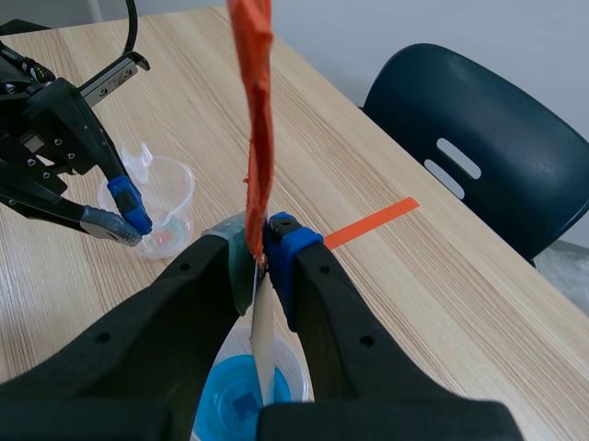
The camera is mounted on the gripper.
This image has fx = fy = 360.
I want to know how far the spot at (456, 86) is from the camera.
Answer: Approximately 627 mm
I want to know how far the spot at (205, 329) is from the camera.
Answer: Approximately 91 mm
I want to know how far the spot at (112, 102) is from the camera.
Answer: Approximately 567 mm
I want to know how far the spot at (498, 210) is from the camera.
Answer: Approximately 613 mm
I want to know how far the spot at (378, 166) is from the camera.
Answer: Approximately 544 mm
